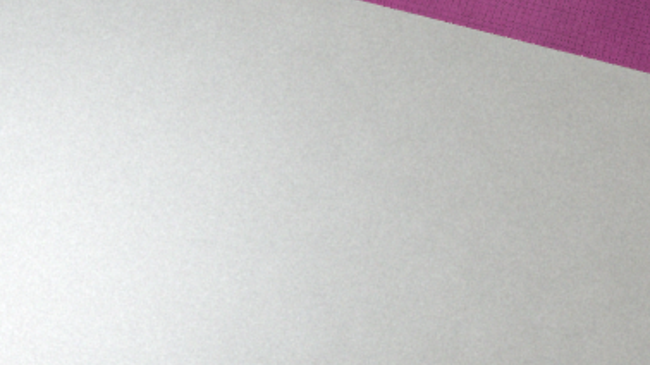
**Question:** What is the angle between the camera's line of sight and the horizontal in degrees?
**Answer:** 59°

